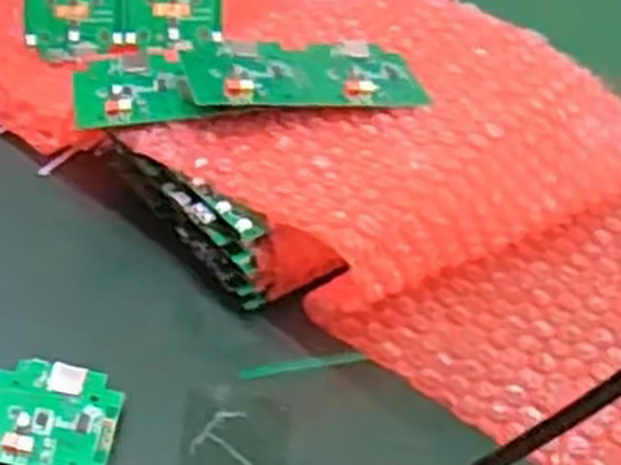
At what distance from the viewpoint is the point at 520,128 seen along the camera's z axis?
49.4cm

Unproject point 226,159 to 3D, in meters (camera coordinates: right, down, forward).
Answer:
(-0.040, -0.034, 0.460)

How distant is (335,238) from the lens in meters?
0.42

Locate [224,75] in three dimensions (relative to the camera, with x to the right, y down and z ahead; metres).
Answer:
(-0.041, -0.075, 0.471)

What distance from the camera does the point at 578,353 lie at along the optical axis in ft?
1.55

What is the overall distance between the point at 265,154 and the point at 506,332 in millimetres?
134

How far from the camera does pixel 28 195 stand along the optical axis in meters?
0.53

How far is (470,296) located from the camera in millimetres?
496

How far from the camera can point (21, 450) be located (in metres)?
0.39

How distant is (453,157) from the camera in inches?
18.37

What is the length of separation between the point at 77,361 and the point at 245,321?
85mm

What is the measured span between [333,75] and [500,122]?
0.08 m

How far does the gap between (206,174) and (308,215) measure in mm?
56

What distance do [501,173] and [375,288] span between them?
0.09 m

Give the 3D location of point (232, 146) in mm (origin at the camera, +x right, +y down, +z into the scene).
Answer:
(-37, -41, 468)

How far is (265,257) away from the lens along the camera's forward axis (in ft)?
1.48

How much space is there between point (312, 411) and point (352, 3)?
0.25 metres

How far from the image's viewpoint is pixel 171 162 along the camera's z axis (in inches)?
18.40
